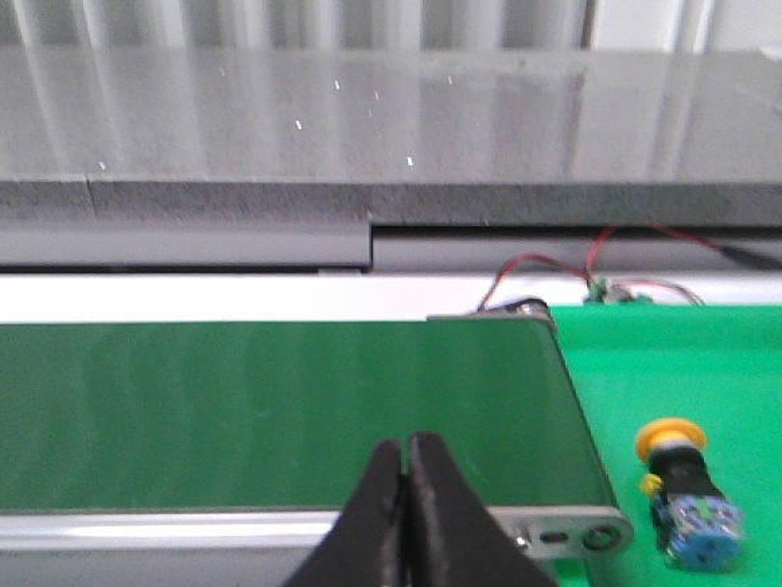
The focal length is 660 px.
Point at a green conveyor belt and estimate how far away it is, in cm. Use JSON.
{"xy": [259, 411], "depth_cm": 33.2}
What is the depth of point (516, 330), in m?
0.40
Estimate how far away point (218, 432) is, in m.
0.32
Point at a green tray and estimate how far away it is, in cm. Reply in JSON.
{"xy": [755, 391], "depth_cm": 45.3}
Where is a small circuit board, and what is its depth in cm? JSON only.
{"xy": [599, 290], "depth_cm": 55.4}
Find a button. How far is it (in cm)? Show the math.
Pixel: (684, 492)
Edge pixels: (670, 419), (711, 571)
Span in pixels = √((711 − 670)² + (571 − 419)²) = 157 px
True span ≈ 8.0 cm
Depth = focal length × true span / span in pixels = 660 × 8.0 / 157 = 33.6 cm
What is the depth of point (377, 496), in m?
0.09
